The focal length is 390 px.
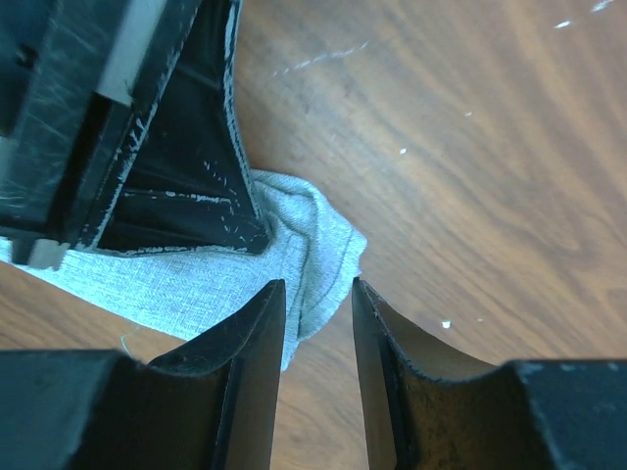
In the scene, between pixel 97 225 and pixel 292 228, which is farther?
pixel 292 228

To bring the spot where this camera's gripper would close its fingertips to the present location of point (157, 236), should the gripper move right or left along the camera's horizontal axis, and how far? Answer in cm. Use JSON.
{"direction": "left", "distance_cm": 5.7}

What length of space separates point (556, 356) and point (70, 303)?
0.287 meters

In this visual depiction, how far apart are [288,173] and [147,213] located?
0.244 feet

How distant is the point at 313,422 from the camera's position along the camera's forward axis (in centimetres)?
23.4

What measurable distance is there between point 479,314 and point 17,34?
23.3 centimetres

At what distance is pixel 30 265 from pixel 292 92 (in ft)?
0.414

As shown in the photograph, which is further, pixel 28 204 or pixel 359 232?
pixel 359 232

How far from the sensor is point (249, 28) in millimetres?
166

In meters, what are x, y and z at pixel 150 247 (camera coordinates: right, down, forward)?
(-0.060, 0.002, 0.134)

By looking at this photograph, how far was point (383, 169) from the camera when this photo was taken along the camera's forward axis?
19.4 centimetres

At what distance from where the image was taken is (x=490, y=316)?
0.754ft

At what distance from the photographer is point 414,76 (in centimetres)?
18.2

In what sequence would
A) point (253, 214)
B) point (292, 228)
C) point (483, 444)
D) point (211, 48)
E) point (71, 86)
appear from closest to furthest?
1. point (483, 444)
2. point (71, 86)
3. point (211, 48)
4. point (253, 214)
5. point (292, 228)

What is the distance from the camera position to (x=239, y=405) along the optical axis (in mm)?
68

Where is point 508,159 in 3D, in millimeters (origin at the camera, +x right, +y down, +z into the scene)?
(99, -43, 201)

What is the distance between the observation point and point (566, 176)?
0.686 feet

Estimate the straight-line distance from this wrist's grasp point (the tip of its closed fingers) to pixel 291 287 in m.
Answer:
0.035

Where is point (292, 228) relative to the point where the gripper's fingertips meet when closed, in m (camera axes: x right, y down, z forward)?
(-0.012, -0.024, 0.032)

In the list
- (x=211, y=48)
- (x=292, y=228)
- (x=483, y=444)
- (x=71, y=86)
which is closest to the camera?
(x=483, y=444)

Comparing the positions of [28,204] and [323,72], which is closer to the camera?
[28,204]

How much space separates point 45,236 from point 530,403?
0.339 ft

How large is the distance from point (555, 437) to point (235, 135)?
121 millimetres

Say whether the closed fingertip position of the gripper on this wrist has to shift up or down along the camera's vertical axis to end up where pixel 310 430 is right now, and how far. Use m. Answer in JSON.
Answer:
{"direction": "down", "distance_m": 0.098}

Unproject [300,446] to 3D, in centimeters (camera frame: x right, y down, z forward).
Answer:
(-1.3, 12.7, 23.8)

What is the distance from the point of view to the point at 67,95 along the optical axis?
80 mm

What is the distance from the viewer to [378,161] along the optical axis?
0.630ft
